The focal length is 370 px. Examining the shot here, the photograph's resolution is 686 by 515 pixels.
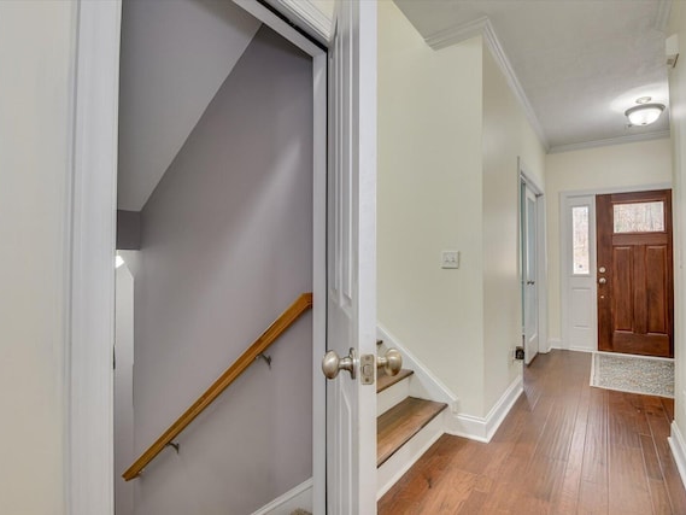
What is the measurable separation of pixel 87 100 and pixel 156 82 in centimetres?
148

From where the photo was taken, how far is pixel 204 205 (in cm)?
235

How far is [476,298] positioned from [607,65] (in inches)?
88.9

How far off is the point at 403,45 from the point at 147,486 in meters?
3.73

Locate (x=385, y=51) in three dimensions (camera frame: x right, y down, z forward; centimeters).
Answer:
(32, -159, 284)

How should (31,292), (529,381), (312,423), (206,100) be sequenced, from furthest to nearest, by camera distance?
(529,381)
(206,100)
(312,423)
(31,292)

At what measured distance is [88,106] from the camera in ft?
2.19

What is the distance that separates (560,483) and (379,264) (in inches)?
64.0

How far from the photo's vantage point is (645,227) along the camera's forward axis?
450 cm

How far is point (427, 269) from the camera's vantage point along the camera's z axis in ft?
8.40

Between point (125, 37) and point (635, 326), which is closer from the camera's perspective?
point (125, 37)

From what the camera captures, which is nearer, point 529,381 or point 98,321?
point 98,321

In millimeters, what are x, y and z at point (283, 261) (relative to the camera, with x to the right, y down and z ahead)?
(-302, 18, 1856)

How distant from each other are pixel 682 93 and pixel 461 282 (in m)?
1.52

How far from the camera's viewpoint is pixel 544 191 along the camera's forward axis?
16.0 feet

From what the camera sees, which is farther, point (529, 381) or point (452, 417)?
point (529, 381)

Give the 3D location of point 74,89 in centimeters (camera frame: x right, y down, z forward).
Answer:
(-49, -31, 66)

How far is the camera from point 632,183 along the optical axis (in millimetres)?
4516

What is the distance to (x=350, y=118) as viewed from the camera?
909 millimetres

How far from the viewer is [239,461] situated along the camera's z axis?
77.2 inches

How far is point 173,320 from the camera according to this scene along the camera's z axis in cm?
258

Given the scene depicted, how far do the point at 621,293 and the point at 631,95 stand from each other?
7.72 feet

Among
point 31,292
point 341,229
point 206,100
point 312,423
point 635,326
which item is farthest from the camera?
point 635,326
